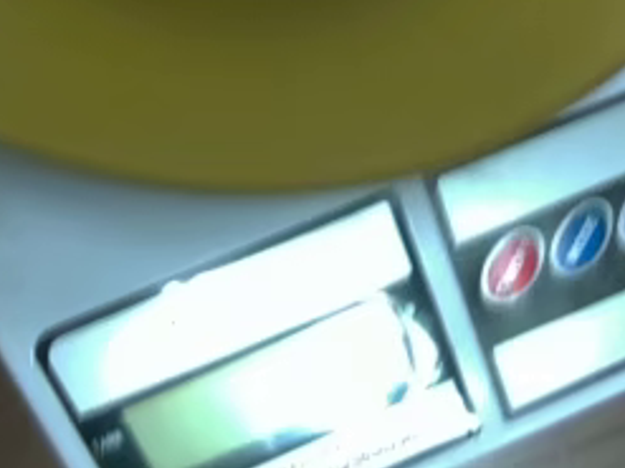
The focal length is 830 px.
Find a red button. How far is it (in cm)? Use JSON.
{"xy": [512, 266], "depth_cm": 15.5}
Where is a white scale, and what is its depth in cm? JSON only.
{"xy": [277, 352], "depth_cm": 14.9}
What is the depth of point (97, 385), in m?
0.144
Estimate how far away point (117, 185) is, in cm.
13.6
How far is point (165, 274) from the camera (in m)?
0.141
